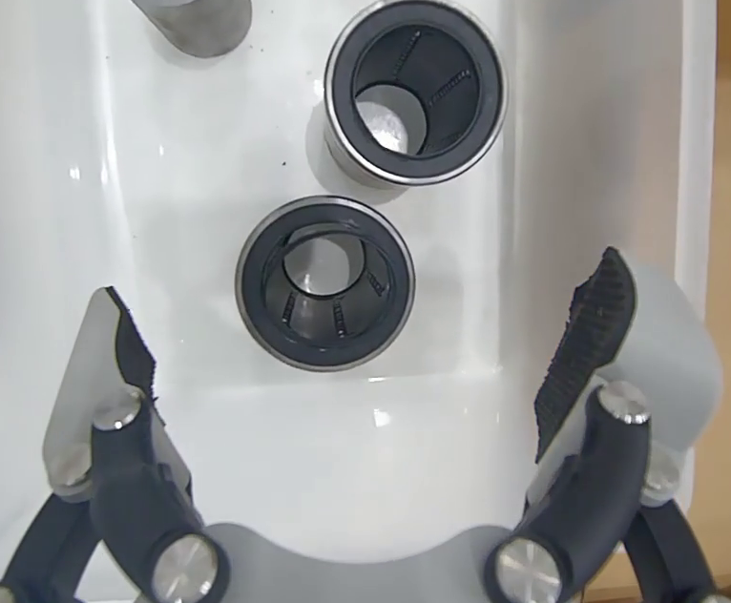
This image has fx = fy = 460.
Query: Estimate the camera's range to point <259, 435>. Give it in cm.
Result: 22 centimeters
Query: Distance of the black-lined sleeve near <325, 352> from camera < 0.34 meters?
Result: yes
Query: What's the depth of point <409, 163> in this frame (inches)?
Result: 5 inches
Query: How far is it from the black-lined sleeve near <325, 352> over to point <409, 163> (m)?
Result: 0.06 meters
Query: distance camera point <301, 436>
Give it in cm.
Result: 22 centimeters
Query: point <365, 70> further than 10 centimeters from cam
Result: yes
